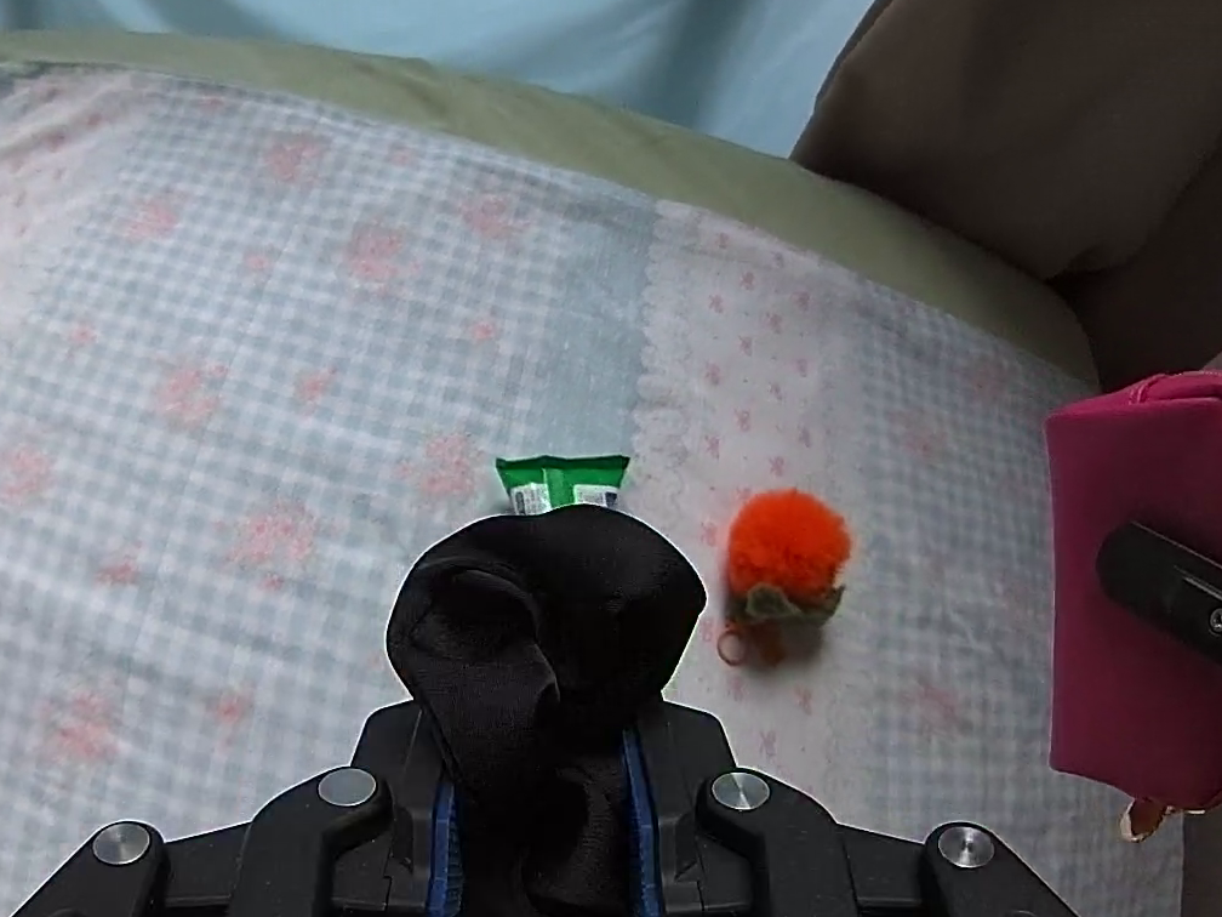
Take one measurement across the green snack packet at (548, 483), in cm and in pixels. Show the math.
Physical size ≈ 6.9 cm
Opposite edges: (503, 487), (623, 479)
Size in pixels = √((623 − 503)² + (487 − 479)²) = 120 px
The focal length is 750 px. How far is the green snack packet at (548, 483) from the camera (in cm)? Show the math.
Distance = focal length × physical size ÷ size in pixels = 750 × 6.9 ÷ 120 = 43.1 cm
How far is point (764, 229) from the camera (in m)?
0.58
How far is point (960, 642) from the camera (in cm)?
46.1
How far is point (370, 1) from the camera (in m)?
0.75
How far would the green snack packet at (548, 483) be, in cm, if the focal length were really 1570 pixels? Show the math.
Distance = focal length × physical size ÷ size in pixels = 1570 × 6.9 ÷ 120 = 90.3 cm
